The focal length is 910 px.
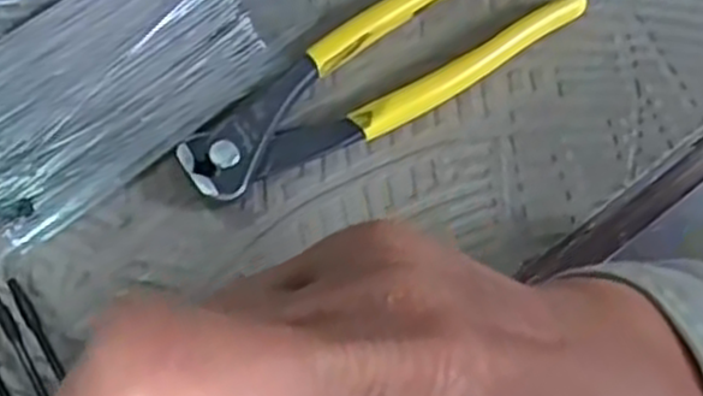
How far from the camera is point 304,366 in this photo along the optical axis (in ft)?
0.444

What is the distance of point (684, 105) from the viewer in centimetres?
35.3

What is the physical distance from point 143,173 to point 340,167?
0.238 ft

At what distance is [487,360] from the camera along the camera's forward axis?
14.8 centimetres

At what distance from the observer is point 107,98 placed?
0.343 metres

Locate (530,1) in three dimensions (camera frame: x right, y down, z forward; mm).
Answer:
(72, -79, 366)

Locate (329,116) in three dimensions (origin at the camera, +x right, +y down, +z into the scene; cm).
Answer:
(-0.8, -3.1, 34.6)

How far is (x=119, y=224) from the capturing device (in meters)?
0.326

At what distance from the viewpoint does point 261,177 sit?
0.331 metres

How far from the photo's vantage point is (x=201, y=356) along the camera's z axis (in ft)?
0.428

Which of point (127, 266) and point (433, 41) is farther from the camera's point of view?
point (433, 41)

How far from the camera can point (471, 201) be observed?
33.7 centimetres

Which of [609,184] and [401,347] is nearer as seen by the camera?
[401,347]

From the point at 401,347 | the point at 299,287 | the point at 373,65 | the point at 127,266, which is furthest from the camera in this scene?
the point at 373,65

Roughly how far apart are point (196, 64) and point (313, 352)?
0.231 metres

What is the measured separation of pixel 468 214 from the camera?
1.098ft

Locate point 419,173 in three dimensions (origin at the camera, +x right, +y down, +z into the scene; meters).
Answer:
(0.025, -0.009, 0.339)

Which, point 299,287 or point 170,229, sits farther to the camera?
point 170,229

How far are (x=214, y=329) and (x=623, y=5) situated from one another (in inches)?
11.28

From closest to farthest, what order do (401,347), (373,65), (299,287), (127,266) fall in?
(401,347) → (299,287) → (127,266) → (373,65)

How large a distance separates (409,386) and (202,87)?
229 mm

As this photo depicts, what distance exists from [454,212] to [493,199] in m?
0.015

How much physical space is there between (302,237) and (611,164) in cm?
11.8
